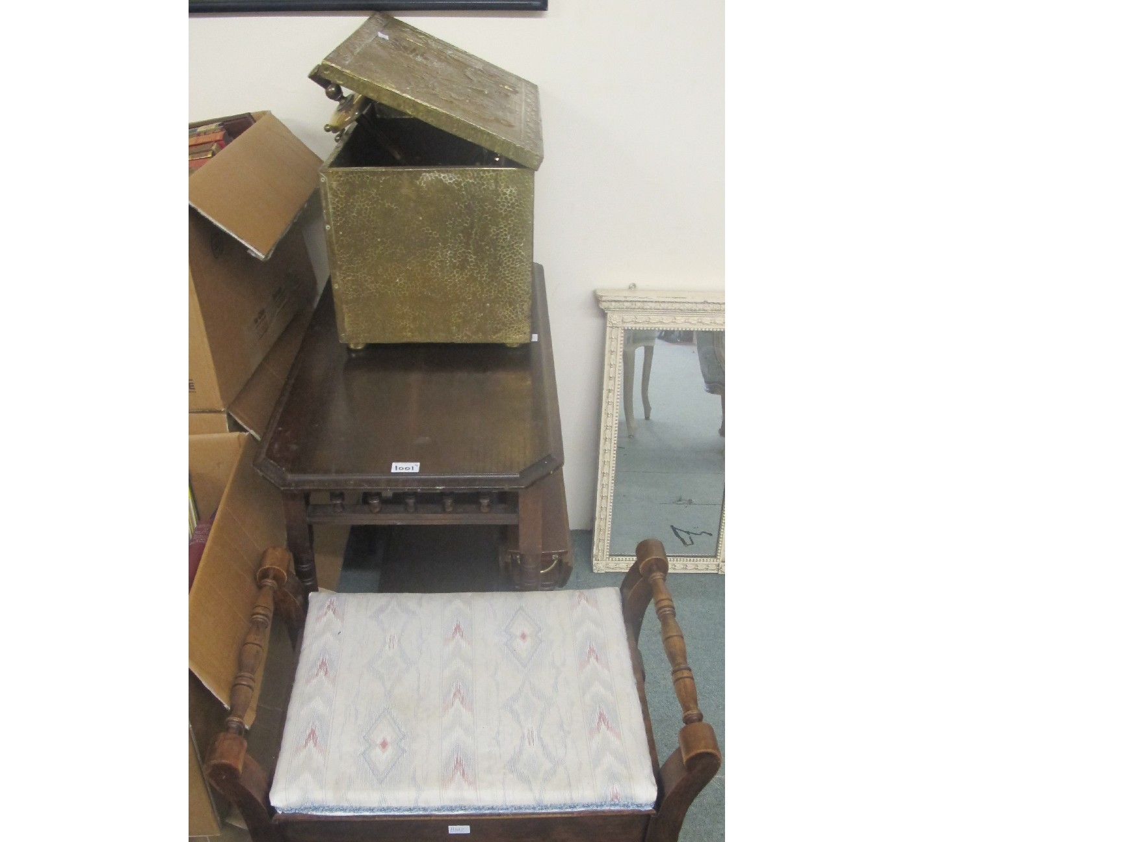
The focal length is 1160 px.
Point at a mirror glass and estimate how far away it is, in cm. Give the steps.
Location: (670, 441)
Opposite edges: (668, 552), (675, 331)
Size in pixels = sqrt((675 - 668)^2 + (552 - 331)^2) = 221 px
Actual size ≈ 41.7 cm
Depth = focal length * actual size / size in pixels = 1160 * 41.7 / 221 = 218.9 cm
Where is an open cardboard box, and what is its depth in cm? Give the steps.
Location: (246, 263)
Opposite edges: (224, 428), (270, 114)
Size in pixels = sqrt((270 - 224)^2 + (428 - 114)^2) = 317 px
Actual size ≈ 46.1 cm
Depth = focal length * actual size / size in pixels = 1160 * 46.1 / 317 = 168.7 cm
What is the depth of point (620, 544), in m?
2.308
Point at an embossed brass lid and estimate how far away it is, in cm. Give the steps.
Location: (437, 86)
Opposite edges: (339, 45), (538, 131)
Size in pixels = sqrt((538 - 339)^2 + (131 - 45)^2) = 217 px
Actual size ≈ 30.1 cm
Depth = focal length * actual size / size in pixels = 1160 * 30.1 / 217 = 160.9 cm
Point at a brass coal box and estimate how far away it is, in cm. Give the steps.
Location: (426, 189)
Opposite edges: (408, 24), (445, 341)
Size in pixels = sqrt((445 - 408)^2 + (341 - 24)^2) = 319 px
Actual size ≈ 45.1 cm
Depth = focal length * actual size / size in pixels = 1160 * 45.1 / 319 = 164.0 cm
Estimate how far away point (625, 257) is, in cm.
206.5
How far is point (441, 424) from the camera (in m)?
1.561
